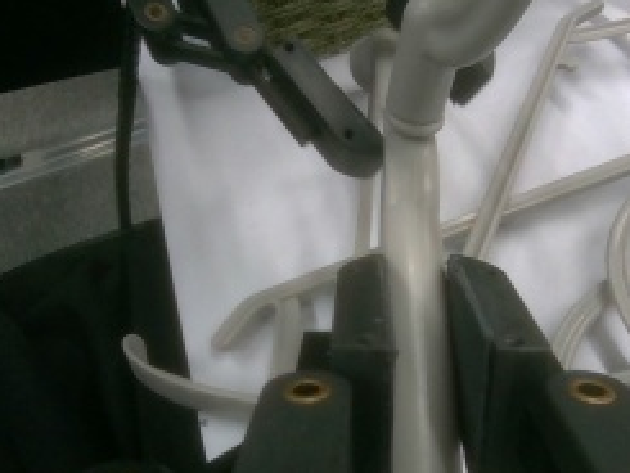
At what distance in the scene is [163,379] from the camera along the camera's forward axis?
22.6 cm

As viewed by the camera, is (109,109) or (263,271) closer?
(263,271)

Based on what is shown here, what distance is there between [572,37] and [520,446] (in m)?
0.324

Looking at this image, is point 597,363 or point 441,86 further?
point 597,363

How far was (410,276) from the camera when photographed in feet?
0.316

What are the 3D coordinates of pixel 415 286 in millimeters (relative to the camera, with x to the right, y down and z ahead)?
(17, 9, 95)

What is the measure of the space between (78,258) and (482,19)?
35.5 cm

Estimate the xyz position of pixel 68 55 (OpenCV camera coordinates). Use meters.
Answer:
(-0.546, -0.403, 1.315)

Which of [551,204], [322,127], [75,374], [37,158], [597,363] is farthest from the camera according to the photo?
[37,158]

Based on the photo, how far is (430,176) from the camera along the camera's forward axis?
0.115m

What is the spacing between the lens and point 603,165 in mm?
265

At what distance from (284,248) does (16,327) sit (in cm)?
17.1

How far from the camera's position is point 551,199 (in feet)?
0.860

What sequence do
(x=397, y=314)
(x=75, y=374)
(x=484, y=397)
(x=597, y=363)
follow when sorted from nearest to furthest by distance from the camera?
1. (x=484, y=397)
2. (x=397, y=314)
3. (x=597, y=363)
4. (x=75, y=374)

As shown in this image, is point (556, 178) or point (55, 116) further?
point (55, 116)

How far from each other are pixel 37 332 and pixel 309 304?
18.5 centimetres

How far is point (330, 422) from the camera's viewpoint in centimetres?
6.3

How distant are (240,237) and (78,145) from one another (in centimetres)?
129.6

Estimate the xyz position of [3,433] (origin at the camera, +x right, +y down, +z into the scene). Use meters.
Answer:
(-0.147, 0.094, 0.275)

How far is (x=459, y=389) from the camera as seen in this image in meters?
0.084

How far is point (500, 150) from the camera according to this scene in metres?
0.294

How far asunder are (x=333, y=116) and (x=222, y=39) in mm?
33

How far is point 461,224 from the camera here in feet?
0.859
